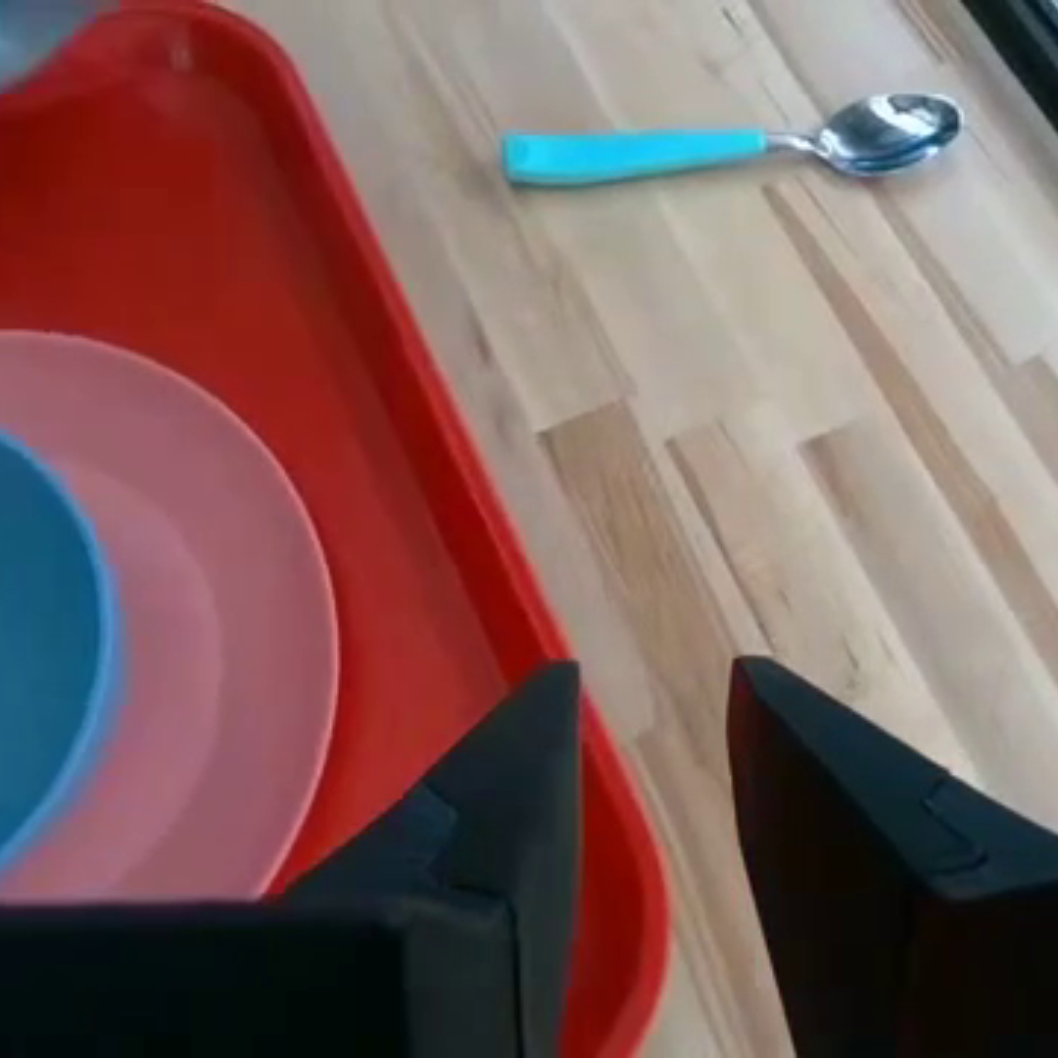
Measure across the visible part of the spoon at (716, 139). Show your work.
Physical size ~ 19.3 cm
Opposite edges: (503, 146), (955, 132)
Apparent size = sqrt((955 - 503)**2 + (146 - 132)**2) = 452 px
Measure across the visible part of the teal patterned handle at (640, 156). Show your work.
Physical size ~ 11.2 cm
Opposite edges: (504, 159), (762, 155)
Apparent size = sqrt((762 - 504)**2 + (159 - 155)**2) = 258 px
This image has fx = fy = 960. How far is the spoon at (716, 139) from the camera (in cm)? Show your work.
Depth = focal length * physical size / apparent size = 960 * 19.3 / 452 = 41.0 cm
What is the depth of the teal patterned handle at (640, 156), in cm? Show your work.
Depth = focal length * physical size / apparent size = 960 * 11.2 / 258 = 41.7 cm
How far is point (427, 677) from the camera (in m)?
0.333
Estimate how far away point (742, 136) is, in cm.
40.7
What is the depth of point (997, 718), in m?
0.341
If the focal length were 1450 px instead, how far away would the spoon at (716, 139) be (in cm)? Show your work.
Depth = focal length * physical size / apparent size = 1450 * 19.3 / 452 = 61.9 cm
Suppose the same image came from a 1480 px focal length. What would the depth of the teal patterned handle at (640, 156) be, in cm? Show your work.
Depth = focal length * physical size / apparent size = 1480 * 11.2 / 258 = 64.2 cm
